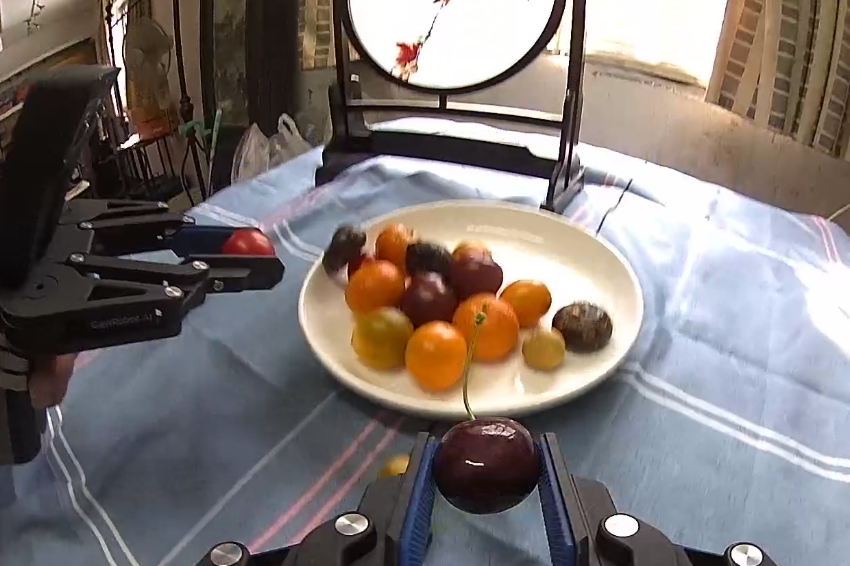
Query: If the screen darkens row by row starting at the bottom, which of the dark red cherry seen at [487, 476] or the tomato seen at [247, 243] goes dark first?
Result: The dark red cherry.
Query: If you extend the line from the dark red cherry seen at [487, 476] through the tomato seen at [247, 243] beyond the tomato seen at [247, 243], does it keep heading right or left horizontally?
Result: Left.
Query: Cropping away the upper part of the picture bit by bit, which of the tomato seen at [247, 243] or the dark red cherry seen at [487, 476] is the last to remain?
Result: The dark red cherry.
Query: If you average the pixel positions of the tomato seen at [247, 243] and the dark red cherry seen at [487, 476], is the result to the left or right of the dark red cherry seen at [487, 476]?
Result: Left.
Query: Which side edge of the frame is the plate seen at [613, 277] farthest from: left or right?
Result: Left.
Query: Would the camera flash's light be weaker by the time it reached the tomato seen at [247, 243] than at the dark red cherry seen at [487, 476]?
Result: Yes.
